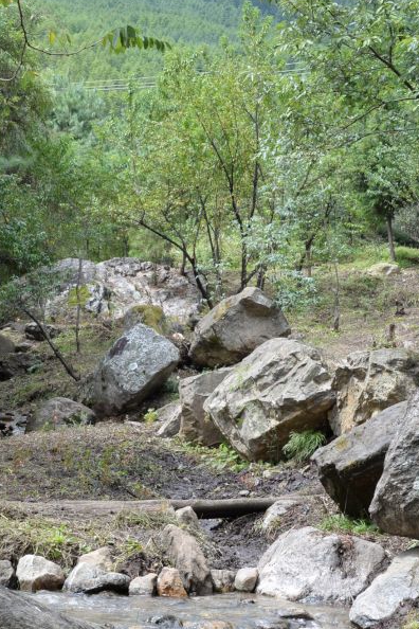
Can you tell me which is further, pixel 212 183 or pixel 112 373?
pixel 212 183

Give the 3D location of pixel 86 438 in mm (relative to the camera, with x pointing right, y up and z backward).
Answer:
(-2054, -2072, -13422)

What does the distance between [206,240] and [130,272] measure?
130 inches

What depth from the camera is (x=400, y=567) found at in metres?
6.84

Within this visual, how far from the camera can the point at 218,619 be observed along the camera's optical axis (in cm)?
671

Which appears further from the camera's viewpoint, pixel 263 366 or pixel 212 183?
pixel 212 183

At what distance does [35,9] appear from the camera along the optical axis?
25.0m

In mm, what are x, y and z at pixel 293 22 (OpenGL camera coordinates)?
(1025, 3572, -10392)

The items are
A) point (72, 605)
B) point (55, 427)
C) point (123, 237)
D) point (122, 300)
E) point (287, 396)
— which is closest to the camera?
point (72, 605)

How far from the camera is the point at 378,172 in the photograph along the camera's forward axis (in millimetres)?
27948

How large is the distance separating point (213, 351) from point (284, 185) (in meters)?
4.18

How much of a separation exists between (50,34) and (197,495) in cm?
857

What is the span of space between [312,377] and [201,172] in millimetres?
11736

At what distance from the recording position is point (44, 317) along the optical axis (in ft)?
82.7

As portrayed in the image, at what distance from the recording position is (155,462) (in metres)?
12.5

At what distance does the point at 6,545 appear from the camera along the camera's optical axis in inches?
331

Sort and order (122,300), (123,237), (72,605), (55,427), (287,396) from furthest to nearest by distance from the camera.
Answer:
(123,237)
(122,300)
(55,427)
(287,396)
(72,605)

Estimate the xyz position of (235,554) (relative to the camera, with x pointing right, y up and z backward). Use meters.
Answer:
(0.29, -2.69, -9.01)

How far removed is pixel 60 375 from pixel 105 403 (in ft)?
11.8

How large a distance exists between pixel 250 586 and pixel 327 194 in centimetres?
1369

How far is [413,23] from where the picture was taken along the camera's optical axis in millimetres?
9477

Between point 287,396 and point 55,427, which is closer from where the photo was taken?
point 287,396

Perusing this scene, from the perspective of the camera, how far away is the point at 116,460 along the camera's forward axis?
40.3ft
